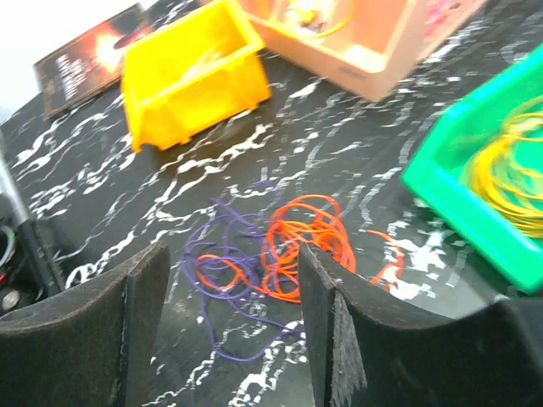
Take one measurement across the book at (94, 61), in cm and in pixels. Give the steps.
True size ~ 20.5 cm
Edge pixels: (43, 93), (151, 26)
Apparent size = sqrt((151 - 43)**2 + (93 - 26)**2) = 127 px
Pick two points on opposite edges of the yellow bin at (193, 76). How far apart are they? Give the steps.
True size ~ 13.4 cm
Edge pixels: (163, 26), (212, 124)
Apparent size = sqrt((212 - 163)**2 + (124 - 26)**2) = 110 px
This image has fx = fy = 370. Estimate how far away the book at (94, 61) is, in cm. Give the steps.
Depth = focal length * true size / apparent size = 370 * 20.5 / 127 = 59.7 cm
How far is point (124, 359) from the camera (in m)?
0.093
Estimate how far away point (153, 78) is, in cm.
47.8
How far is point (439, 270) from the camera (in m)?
0.290
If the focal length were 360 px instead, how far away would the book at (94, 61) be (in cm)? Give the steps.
Depth = focal length * true size / apparent size = 360 * 20.5 / 127 = 58.1 cm
